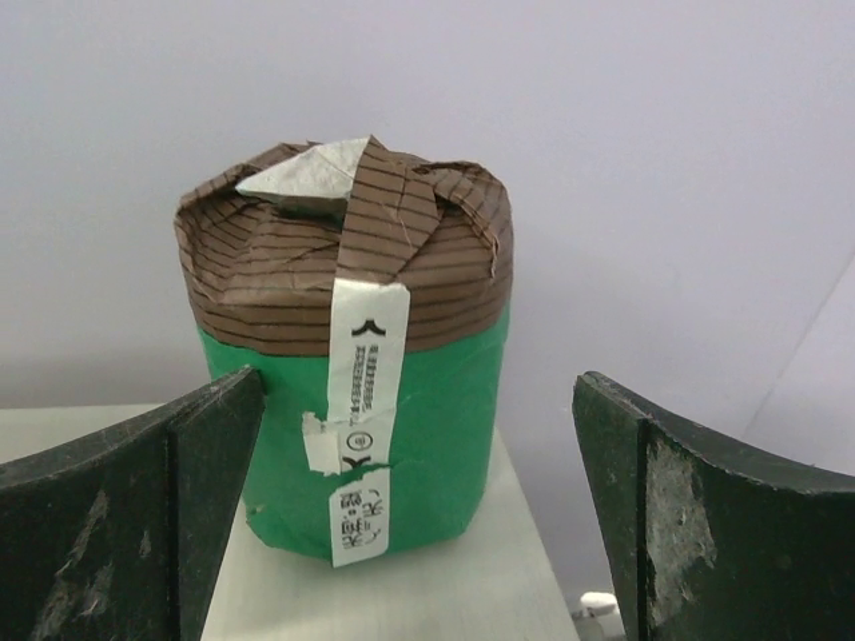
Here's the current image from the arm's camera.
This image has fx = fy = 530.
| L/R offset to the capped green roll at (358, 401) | Left 2 cm |
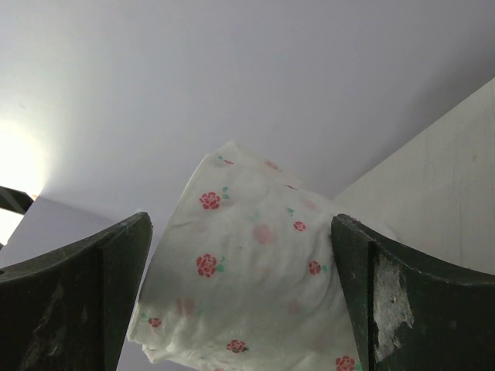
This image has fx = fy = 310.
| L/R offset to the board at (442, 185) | Right 10 cm |
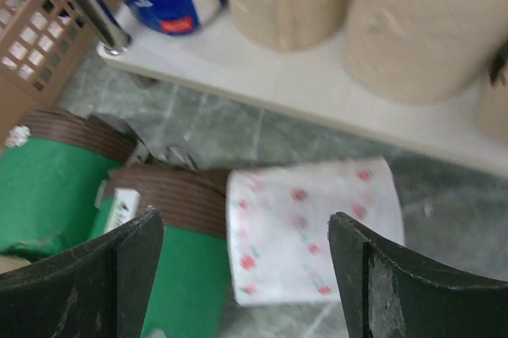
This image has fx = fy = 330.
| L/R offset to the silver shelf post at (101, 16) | Left 14 cm |
